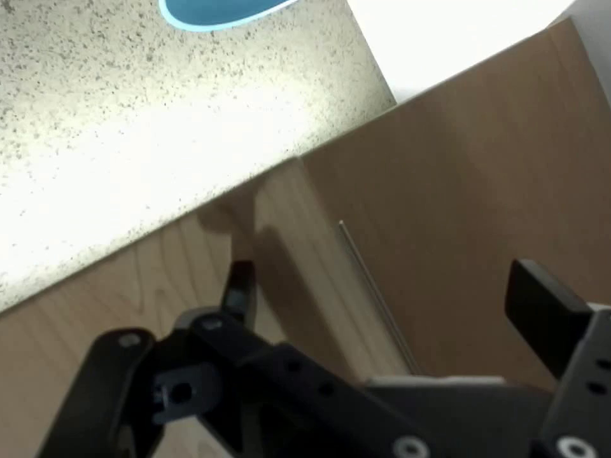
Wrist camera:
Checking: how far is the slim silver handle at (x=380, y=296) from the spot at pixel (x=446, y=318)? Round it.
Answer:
7 centimetres
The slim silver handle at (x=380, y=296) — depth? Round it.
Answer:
32 centimetres
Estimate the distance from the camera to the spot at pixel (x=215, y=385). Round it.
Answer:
12 centimetres
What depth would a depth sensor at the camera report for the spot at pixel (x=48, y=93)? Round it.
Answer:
54 centimetres
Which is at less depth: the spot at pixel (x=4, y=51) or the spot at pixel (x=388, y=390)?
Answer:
the spot at pixel (x=388, y=390)
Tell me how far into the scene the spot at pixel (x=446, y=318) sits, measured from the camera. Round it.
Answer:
35 centimetres
